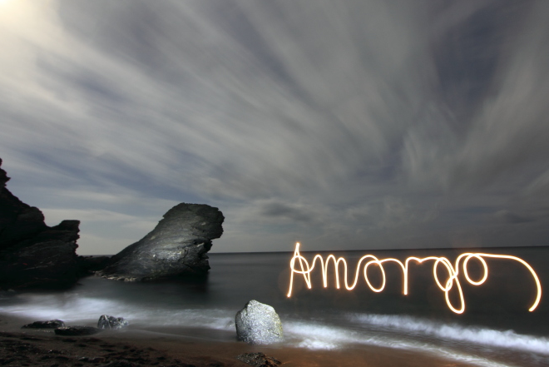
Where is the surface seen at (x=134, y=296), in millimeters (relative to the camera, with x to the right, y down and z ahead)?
(-10966, 9077, 21748)

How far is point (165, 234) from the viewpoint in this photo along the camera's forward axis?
36.5m

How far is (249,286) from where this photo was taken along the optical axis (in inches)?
1127

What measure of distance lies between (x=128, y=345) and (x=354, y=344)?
6595 millimetres

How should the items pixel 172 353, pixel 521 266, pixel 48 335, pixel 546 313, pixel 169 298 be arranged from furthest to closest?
pixel 521 266, pixel 169 298, pixel 546 313, pixel 48 335, pixel 172 353

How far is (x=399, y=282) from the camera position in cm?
2788

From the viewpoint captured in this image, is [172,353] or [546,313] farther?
[546,313]

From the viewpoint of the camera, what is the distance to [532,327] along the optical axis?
11085 millimetres

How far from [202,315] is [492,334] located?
42.3 ft

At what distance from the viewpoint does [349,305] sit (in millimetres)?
15486

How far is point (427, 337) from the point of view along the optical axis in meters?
9.56

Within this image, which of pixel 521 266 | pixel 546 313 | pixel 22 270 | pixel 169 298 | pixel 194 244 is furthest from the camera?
pixel 521 266

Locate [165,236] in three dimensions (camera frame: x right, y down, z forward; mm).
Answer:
(-14192, 7224, 36251)

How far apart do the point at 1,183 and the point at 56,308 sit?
13.4 meters

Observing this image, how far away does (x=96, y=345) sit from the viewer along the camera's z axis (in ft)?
22.9

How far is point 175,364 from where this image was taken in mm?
5580

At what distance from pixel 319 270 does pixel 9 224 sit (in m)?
40.6

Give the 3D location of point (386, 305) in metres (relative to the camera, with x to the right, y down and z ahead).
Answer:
(6.86, 7.52, 15.72)

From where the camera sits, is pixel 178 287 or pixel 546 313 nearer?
pixel 546 313

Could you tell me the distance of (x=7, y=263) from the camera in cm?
2268

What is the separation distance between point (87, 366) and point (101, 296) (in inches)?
796

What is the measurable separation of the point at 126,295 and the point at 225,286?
31.0ft

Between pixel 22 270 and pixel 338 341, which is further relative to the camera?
pixel 22 270
